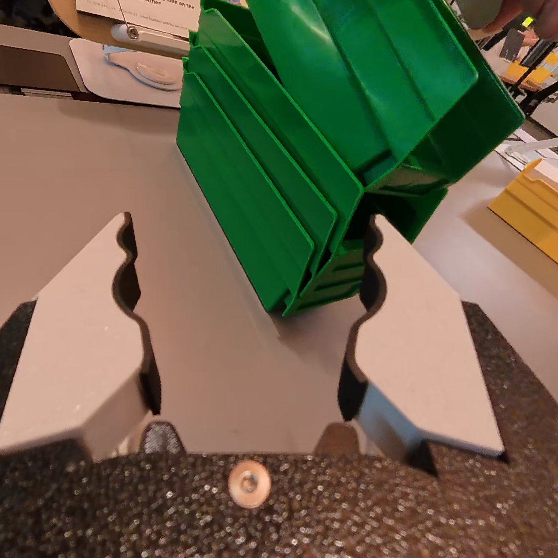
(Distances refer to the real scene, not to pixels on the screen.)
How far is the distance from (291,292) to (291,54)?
18.2 cm

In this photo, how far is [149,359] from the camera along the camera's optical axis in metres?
0.073

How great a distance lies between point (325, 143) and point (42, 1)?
2.047m

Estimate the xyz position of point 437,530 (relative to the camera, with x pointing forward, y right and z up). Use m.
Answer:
(0.051, 0.021, -0.033)

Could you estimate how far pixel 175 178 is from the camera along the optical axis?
38.3cm

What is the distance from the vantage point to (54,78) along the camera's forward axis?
39.4 centimetres

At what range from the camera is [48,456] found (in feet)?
0.187

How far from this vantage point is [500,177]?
0.972 meters

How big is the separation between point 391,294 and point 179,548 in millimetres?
71

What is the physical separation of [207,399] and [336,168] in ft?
0.608

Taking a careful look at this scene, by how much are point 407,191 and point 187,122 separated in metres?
0.260

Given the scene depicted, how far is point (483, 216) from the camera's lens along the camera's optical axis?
72.2 cm

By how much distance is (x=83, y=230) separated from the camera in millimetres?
289

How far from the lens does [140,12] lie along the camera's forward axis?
33.1 centimetres

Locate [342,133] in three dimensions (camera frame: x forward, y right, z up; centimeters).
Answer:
(22.3, 4.1, 9.7)

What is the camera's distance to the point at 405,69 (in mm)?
188

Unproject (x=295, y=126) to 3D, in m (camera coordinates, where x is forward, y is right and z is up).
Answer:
(0.242, 0.011, 0.112)
